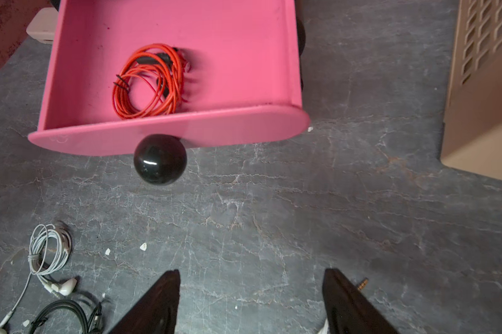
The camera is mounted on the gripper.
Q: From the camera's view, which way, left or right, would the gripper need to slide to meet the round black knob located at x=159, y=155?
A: left
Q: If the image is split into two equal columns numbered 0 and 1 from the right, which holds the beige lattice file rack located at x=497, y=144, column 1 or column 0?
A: column 0
